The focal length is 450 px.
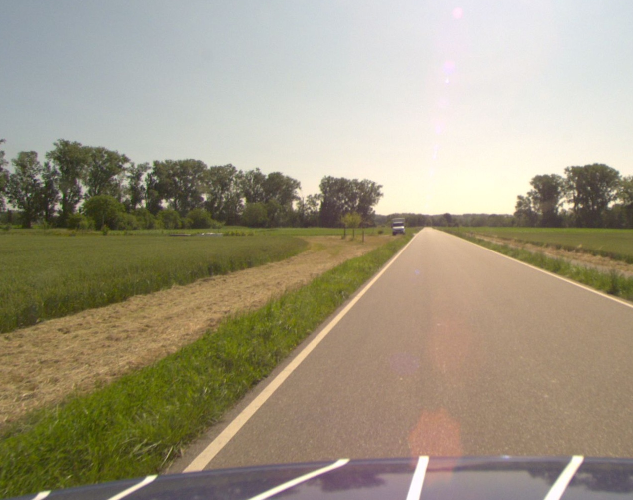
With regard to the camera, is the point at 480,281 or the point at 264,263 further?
the point at 264,263

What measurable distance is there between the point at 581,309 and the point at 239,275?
560 inches

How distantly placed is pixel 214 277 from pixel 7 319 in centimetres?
881

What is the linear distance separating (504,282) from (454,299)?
3.32m

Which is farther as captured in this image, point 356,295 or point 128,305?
point 128,305

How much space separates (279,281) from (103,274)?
5.15m

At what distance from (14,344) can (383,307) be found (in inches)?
264

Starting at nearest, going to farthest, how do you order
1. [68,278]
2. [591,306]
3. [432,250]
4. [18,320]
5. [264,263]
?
[591,306]
[18,320]
[68,278]
[264,263]
[432,250]

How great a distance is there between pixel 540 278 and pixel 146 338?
10.6 meters

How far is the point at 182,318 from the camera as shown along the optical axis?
11004 millimetres

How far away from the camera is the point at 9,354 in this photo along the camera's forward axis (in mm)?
9085

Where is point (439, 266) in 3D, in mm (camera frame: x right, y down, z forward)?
(4861, 659, 17075)

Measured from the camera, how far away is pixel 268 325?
647 centimetres

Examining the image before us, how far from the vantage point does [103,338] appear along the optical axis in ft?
31.6

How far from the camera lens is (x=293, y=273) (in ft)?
66.0

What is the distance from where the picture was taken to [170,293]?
15555mm

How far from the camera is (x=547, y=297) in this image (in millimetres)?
9536

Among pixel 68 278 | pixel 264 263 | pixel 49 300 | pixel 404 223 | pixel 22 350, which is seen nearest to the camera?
pixel 22 350

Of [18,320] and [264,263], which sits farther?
[264,263]

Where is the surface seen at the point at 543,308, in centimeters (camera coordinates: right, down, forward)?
(451, 118, 827)

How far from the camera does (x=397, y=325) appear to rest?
7.58 metres

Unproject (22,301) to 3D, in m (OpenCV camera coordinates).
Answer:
(-6.14, 1.07, 11.91)

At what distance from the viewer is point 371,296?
1077 centimetres
